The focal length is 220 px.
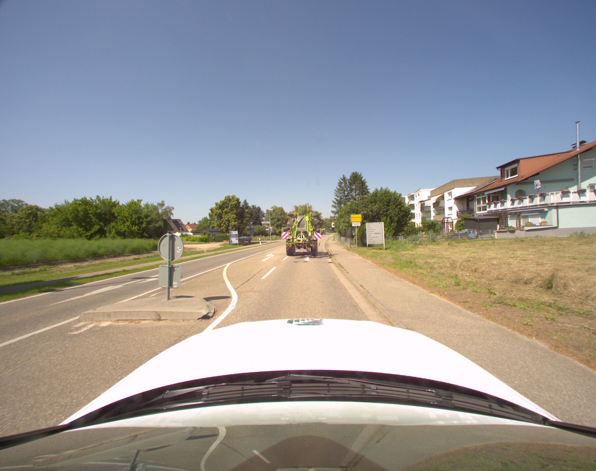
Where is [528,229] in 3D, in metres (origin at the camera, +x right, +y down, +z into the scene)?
(19.97, -0.40, 19.67)

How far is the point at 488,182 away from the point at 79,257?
50781mm

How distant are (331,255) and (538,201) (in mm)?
21201

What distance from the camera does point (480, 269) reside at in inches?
284

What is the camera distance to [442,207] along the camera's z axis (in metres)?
43.3

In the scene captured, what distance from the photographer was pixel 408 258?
11822 millimetres

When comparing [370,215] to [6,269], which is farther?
[370,215]

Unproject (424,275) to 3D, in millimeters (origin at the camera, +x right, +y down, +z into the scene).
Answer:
(3856, 1290, 7051)

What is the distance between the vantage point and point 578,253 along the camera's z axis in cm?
1134

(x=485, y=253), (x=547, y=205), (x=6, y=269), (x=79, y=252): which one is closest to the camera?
(x=485, y=253)

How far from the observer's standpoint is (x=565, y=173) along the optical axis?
76.8 feet

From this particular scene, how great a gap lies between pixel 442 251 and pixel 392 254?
427 centimetres

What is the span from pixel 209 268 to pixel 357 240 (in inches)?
586

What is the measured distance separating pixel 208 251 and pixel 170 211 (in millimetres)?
45521

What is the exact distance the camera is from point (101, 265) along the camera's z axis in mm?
17179

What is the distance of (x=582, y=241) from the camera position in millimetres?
15421

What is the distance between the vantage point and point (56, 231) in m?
51.0

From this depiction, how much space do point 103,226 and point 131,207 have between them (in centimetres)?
771

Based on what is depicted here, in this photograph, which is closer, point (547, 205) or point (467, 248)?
point (467, 248)

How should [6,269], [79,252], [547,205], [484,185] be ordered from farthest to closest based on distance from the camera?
[484,185] → [547,205] → [79,252] → [6,269]

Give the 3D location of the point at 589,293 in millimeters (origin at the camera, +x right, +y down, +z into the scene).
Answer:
(5747, 1175, 4458)

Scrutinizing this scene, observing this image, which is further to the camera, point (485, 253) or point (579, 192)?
point (579, 192)

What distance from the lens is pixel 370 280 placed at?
7239 millimetres
